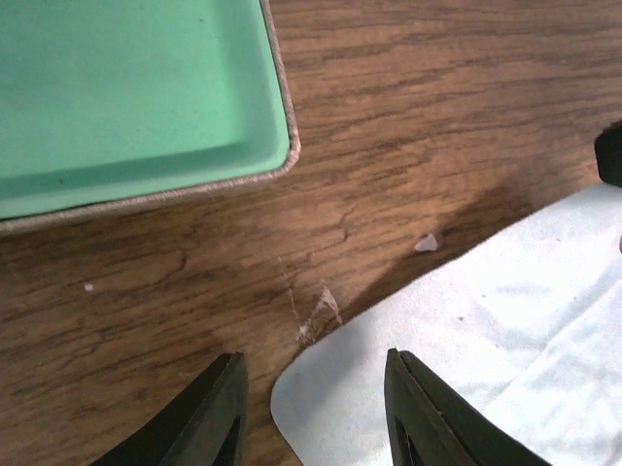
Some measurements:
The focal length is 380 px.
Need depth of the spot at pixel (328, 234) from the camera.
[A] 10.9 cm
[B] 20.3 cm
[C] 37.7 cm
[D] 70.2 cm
A
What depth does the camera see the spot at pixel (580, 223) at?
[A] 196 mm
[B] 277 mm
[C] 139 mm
C
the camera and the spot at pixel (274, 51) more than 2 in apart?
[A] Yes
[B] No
A
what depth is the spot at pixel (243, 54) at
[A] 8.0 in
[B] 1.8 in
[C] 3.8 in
C
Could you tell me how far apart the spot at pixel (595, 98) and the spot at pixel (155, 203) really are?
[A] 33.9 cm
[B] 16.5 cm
B
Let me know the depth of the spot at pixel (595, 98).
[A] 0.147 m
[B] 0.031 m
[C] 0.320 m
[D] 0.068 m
A
